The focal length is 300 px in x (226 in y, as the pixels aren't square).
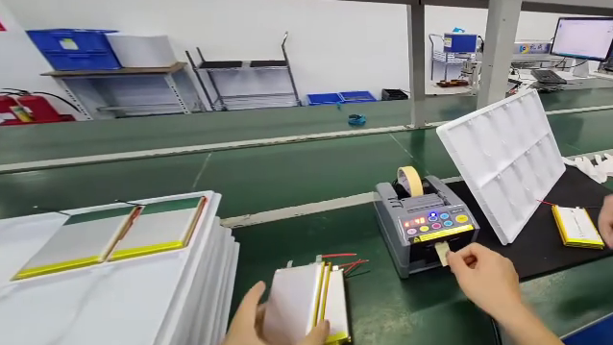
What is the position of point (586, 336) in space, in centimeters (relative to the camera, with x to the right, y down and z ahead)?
(82.3, 69.9, 72.7)

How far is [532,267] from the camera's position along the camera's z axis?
40.5cm

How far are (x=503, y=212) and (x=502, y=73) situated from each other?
0.341m

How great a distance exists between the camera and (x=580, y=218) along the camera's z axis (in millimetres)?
431

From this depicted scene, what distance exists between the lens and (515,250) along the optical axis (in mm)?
438

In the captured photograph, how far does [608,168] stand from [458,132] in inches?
22.29

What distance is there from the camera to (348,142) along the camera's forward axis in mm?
933

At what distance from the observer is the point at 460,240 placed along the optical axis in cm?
38.6

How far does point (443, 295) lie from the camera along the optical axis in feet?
1.381

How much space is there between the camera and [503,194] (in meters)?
0.461

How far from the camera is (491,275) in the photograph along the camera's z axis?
30.2cm

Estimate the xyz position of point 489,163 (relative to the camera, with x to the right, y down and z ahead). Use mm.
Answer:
(295, -16, 447)

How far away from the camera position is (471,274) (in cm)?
31.5

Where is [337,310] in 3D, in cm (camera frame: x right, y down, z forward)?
(4.1, 23.0, 41.6)
